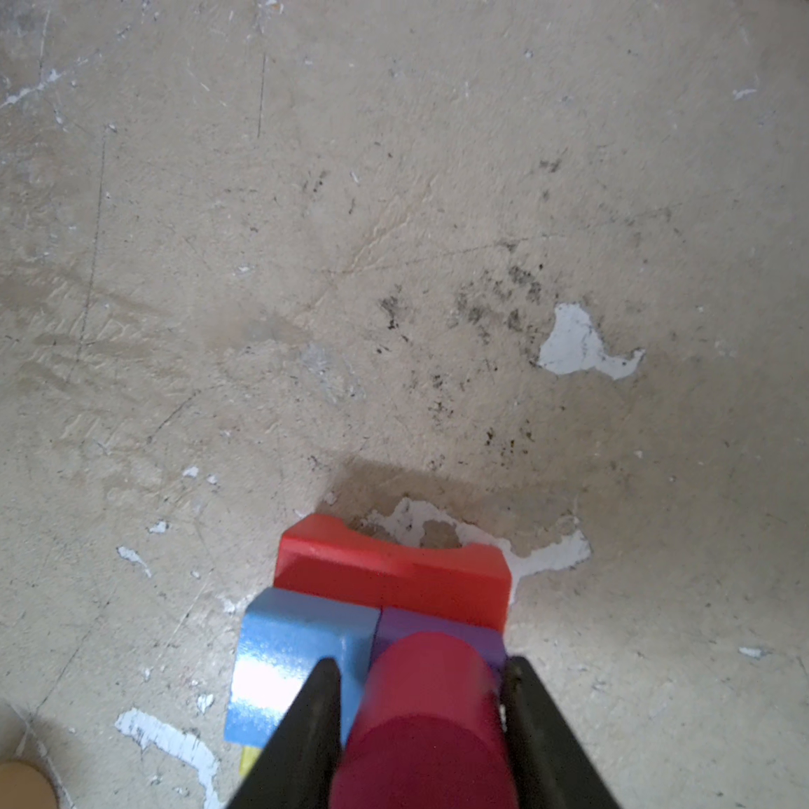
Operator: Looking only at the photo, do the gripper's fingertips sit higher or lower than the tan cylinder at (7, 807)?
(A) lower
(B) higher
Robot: (B)
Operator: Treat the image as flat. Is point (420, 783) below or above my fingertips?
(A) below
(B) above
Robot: (A)
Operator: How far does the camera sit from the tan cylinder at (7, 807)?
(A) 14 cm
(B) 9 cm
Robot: (A)
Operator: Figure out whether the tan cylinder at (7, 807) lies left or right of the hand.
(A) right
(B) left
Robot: (B)
